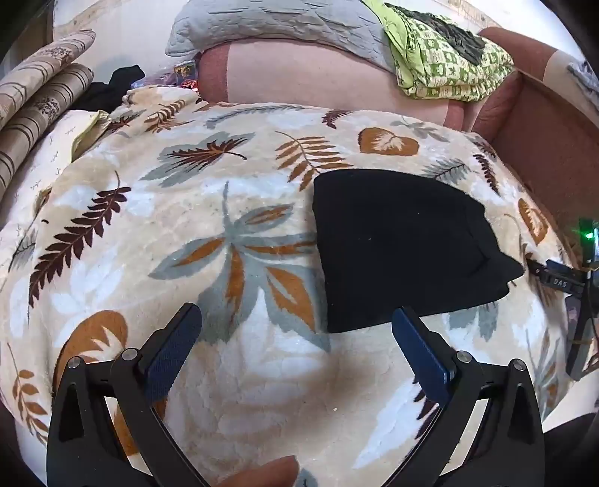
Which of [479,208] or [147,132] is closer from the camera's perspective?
[479,208]

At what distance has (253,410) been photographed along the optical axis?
4.39 inches

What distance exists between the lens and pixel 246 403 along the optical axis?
11.4 centimetres

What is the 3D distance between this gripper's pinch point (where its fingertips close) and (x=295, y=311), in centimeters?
3.0

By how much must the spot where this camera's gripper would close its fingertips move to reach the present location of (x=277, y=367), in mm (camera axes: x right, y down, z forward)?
(-12, 42, 1)

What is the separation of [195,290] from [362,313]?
4.74 inches

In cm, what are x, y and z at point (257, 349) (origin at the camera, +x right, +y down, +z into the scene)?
(-2.5, 6.7, 13.7)

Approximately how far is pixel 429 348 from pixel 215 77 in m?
0.649

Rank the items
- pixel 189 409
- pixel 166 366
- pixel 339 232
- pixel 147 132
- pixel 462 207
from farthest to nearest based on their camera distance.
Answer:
pixel 147 132, pixel 462 207, pixel 339 232, pixel 189 409, pixel 166 366

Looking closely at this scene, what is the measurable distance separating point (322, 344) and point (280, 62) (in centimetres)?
58.7

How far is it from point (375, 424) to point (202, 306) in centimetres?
14.3

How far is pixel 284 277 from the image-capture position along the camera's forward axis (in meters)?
0.174

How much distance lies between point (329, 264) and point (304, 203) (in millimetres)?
87

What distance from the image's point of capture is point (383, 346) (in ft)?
0.476

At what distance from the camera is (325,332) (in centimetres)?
15.0

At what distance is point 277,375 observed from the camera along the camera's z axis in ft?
0.421

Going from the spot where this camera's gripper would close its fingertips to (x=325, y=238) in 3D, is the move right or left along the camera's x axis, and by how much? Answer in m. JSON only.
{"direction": "right", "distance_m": 0.024}

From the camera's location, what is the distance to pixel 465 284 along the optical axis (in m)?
0.157

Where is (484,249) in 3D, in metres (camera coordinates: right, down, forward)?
(0.191, 0.004, 0.176)

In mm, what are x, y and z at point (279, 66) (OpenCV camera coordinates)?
(-41, -433, 437)

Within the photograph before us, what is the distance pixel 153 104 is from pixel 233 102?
0.206 metres

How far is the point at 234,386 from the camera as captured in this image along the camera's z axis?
0.120 meters

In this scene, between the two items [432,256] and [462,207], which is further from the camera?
[462,207]

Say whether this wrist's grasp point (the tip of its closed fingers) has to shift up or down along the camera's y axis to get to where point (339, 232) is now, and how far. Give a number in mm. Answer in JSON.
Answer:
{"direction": "up", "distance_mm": 45}

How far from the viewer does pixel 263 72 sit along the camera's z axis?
1.455ft

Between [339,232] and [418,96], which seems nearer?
[339,232]

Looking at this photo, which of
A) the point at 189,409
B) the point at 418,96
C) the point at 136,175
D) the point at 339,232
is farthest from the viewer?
the point at 418,96
